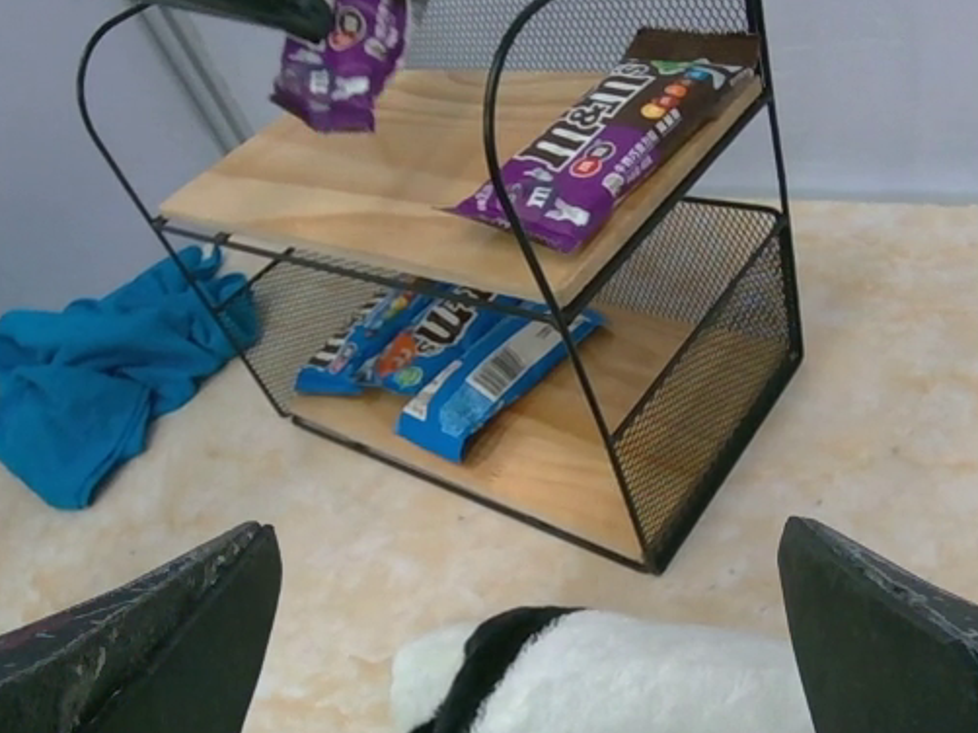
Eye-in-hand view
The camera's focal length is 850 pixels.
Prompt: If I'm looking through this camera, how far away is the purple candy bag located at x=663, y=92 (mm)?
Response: 328 millimetres

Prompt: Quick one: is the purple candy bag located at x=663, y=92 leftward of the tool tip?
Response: no

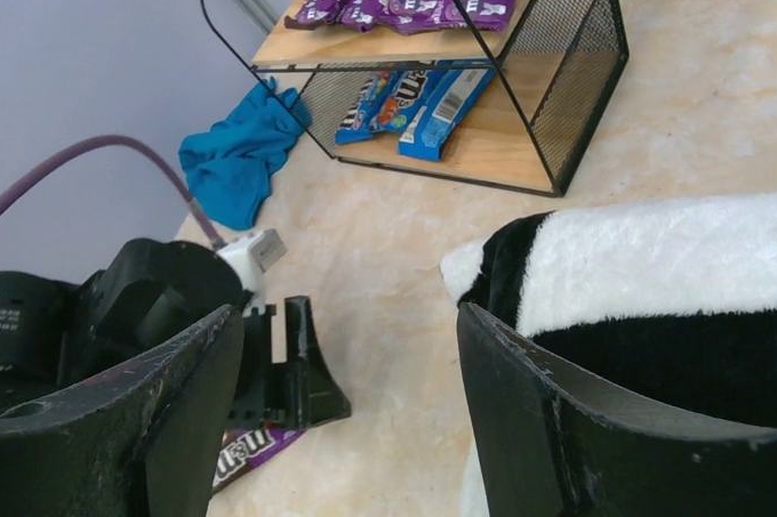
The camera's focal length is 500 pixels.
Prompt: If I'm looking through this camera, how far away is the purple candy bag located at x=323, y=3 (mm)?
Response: 421 millimetres

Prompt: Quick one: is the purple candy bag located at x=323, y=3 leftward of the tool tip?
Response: yes

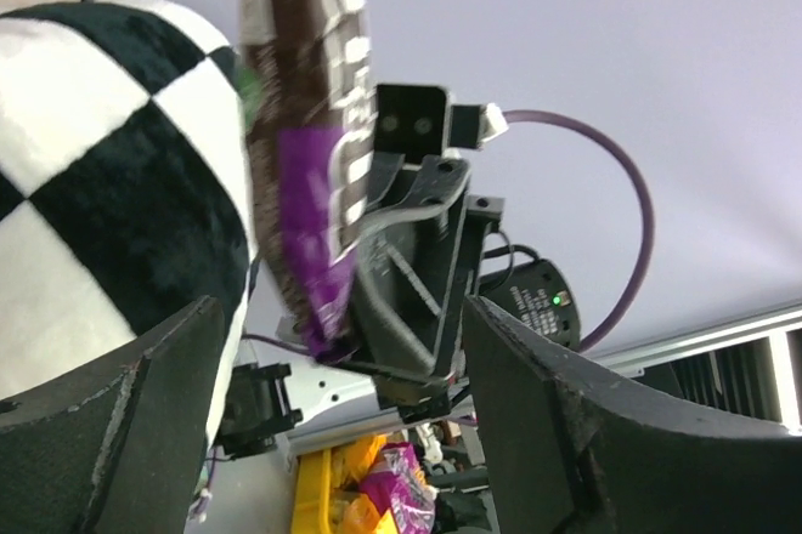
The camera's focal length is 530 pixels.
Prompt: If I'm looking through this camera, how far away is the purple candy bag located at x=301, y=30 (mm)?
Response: 98 millimetres

